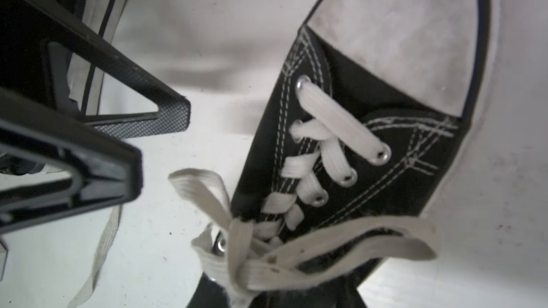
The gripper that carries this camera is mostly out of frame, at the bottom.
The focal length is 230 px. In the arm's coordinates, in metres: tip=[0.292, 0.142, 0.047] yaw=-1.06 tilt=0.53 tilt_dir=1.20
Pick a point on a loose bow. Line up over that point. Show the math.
Loose bow: pixel (240, 262)
Where the gripper would land: (329, 247)
Offset right in the image ~ -0.015 m
Offset up in the image ~ 0.019 m (measured parallel to the ground, though from here the point appears below the landing spot)
Image right, in the arm's axes = (cos(yaw), sin(yaw)) = (cos(-1.06), sin(-1.06)) = (0.489, -0.872)
Image up, in the arm's axes = (-sin(yaw), cos(yaw)) = (0.872, 0.489)
Move = offset right * image right + offset up * image up = -0.015 * (0.489, -0.872) + 0.019 * (0.872, 0.489) = (0.009, 0.022) m
New position = tip + move = (0.292, 0.142) + (0.009, 0.022) = (0.301, 0.164) m
Length of the move = sqrt(0.009**2 + 0.022**2) = 0.024 m
Already lined up (within 0.02 m)? 0.024 >= 0.02, so no
